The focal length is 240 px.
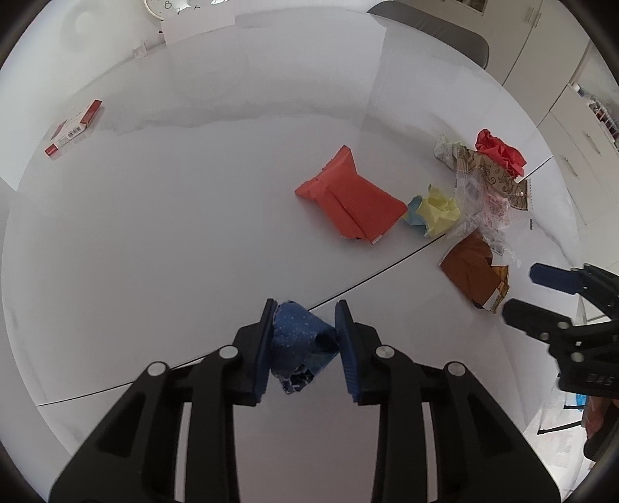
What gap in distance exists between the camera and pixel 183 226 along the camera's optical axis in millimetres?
175

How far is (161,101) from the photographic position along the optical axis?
0.24m

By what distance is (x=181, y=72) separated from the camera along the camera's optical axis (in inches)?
10.97

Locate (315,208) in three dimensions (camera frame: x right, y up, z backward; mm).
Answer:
(8, 34, -184)

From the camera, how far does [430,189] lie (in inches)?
6.83

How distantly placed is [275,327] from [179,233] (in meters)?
0.12

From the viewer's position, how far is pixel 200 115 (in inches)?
8.89

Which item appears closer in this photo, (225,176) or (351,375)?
(351,375)

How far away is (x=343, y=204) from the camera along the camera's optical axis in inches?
6.30

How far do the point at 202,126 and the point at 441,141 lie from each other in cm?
25.7

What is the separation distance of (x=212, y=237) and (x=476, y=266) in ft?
0.69

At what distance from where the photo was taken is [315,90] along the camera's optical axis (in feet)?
0.80

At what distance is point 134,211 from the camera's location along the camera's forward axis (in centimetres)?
17.9

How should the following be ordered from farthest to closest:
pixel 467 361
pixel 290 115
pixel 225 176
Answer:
1. pixel 290 115
2. pixel 225 176
3. pixel 467 361

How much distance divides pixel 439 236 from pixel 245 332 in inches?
6.68

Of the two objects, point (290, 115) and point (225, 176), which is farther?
point (290, 115)

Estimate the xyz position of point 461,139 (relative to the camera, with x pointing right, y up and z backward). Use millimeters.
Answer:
(198, 143, -231)
